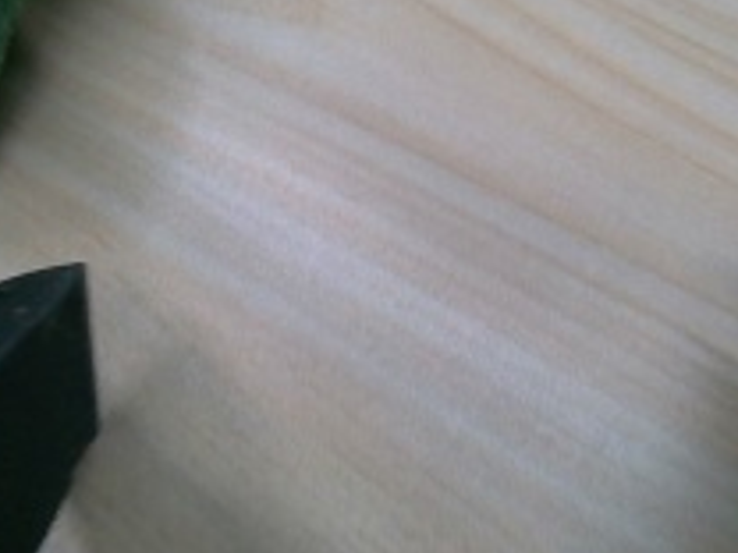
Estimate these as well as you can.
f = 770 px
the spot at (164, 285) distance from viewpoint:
109 millimetres
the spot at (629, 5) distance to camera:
133 millimetres
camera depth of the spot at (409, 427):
101 millimetres
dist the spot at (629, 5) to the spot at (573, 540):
90 millimetres
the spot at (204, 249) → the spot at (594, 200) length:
58 millimetres
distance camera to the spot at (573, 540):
96 millimetres
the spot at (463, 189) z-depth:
117 millimetres
